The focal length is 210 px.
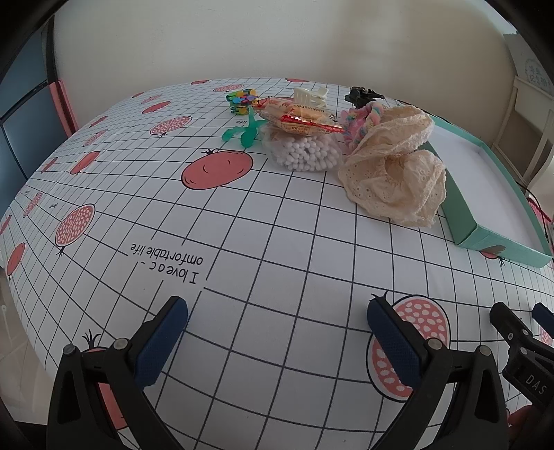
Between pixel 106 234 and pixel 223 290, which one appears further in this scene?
pixel 106 234

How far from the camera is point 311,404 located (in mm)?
81

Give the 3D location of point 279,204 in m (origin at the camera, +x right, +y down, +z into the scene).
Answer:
(0.003, -0.025, 0.161)

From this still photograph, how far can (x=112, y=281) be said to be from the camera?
0.393 feet

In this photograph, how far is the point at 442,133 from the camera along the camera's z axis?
27.8cm

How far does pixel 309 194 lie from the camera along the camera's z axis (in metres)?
0.169

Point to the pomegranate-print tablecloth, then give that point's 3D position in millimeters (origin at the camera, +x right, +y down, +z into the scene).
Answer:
(208,242), at (-46, 3, 140)

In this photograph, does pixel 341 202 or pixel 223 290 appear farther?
pixel 341 202

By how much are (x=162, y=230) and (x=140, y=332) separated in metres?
0.095

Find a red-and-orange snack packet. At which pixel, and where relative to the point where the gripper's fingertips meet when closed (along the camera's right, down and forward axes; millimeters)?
(298,119), offset (17, -124, 12)

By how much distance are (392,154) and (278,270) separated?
0.116 m

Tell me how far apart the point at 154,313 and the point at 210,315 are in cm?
3.8

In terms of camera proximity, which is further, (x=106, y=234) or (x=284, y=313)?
(x=106, y=234)

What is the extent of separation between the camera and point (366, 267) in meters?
0.129

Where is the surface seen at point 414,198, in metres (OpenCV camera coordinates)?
(0.096, -0.027, 0.122)

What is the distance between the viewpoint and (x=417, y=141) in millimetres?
119

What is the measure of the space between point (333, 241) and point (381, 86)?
57.4 cm

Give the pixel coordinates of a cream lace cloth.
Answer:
[395, 173]

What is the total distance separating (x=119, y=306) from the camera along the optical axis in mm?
109

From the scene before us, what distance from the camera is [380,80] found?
415mm

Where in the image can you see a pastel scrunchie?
(364,119)
